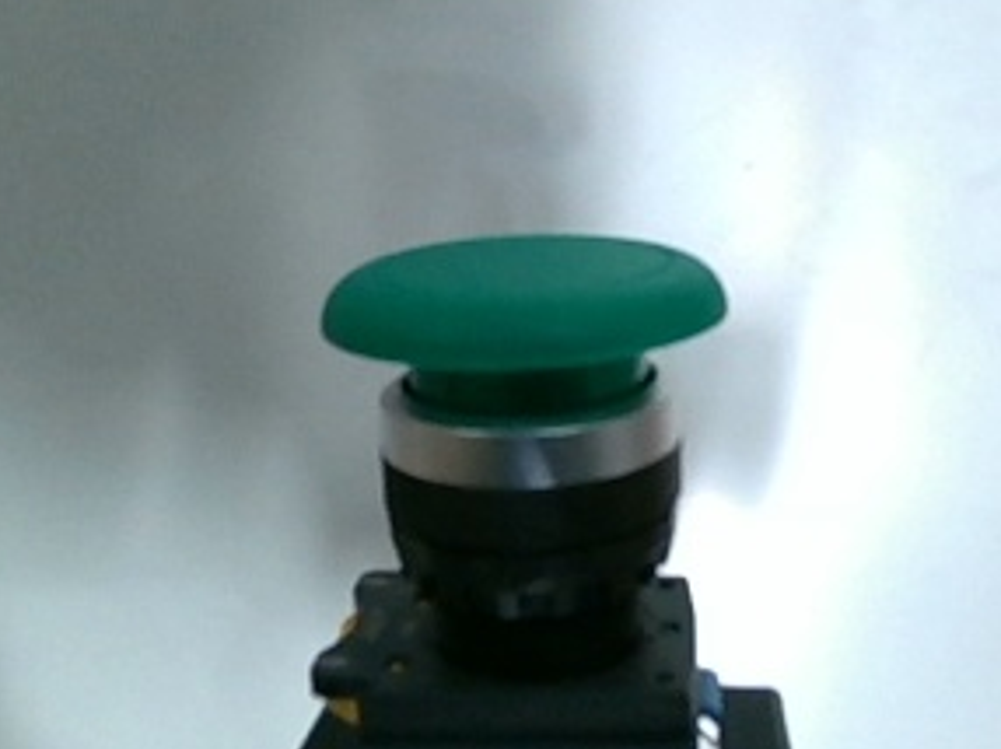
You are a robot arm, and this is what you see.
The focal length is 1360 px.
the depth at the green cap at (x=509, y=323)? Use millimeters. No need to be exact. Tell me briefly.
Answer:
About 128 millimeters.
